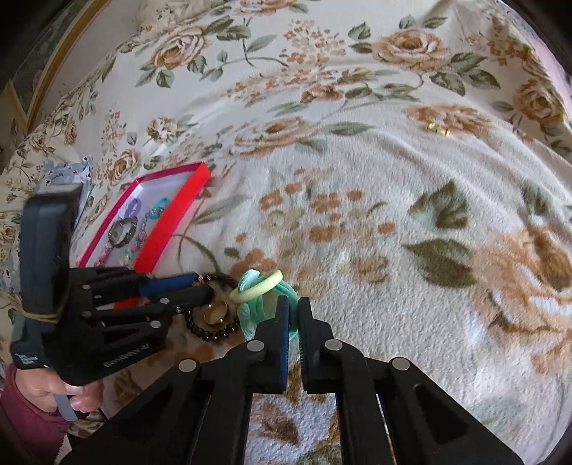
Comparing how far the spot at (287, 148) and the spot at (350, 313) are from the camera, the farther is the spot at (287, 148).
The camera depth at the spot at (222, 228) is 21.6 centimetres.
The camera sees the spot at (356, 280) at a depth of 13.4 centimetres.
The distance of the spot at (222, 228) from the spot at (356, 280) is about 14.4 centimetres.
